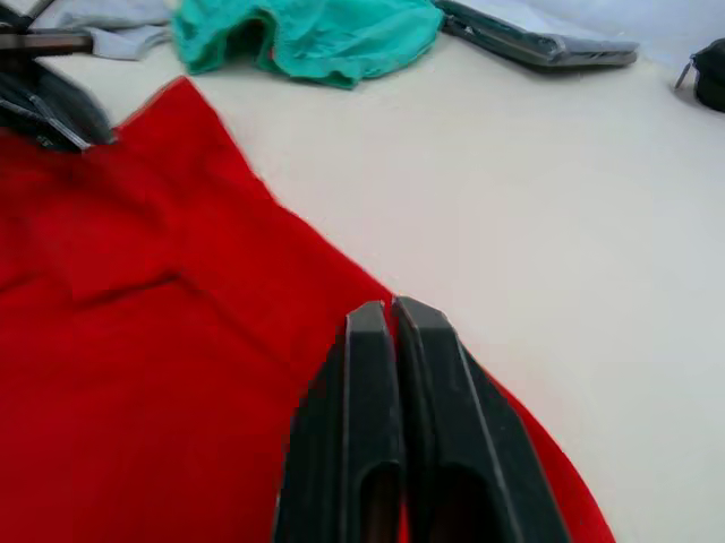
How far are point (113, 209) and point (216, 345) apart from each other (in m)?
0.104

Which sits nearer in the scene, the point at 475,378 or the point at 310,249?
the point at 475,378

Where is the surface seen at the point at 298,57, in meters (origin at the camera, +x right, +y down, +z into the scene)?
(-0.061, -0.200, 0.418)

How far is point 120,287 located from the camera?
0.208m

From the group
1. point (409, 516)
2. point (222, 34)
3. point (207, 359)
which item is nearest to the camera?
point (409, 516)

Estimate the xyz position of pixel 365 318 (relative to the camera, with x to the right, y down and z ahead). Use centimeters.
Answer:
(0.0, 0.9, 8.0)

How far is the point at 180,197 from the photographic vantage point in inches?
9.95

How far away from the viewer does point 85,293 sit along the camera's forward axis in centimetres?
20.5

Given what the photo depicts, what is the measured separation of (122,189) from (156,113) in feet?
0.283

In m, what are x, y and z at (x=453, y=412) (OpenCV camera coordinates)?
(0.012, 0.020, 0.061)

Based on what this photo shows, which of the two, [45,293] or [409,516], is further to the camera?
[45,293]

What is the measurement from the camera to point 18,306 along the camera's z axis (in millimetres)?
197

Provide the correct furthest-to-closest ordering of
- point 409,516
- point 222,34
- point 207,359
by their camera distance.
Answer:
1. point 222,34
2. point 207,359
3. point 409,516

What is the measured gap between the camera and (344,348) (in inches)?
2.81

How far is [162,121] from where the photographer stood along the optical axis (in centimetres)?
29.6

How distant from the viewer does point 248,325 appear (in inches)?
7.88

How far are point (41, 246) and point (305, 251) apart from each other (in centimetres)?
13.0

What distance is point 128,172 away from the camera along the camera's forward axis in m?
0.253

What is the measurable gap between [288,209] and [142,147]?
0.100m

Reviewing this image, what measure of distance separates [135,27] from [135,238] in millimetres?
380

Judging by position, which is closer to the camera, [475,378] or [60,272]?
[475,378]

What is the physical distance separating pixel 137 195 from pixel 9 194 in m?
0.065

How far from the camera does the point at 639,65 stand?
52.5 centimetres
